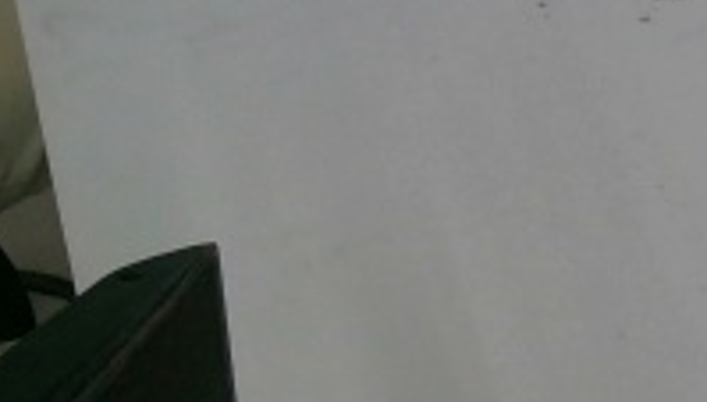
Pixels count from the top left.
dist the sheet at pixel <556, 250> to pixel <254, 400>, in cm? 11.1
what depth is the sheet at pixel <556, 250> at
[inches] 10.3
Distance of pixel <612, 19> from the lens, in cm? 29.5
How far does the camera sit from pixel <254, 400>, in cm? 25.2
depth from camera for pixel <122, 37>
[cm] 30.5
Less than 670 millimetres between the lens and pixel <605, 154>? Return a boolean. True
